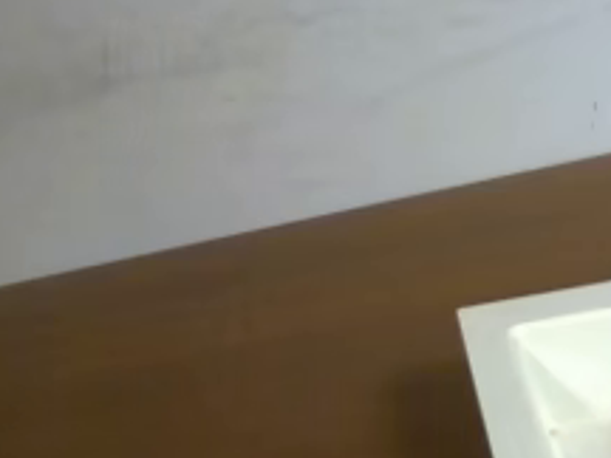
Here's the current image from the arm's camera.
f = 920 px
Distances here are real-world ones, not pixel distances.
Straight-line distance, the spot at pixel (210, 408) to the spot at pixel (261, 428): 4cm.
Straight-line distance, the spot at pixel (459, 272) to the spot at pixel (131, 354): 19cm.
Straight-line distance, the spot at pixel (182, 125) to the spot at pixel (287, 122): 7cm.
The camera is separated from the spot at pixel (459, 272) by 51cm.
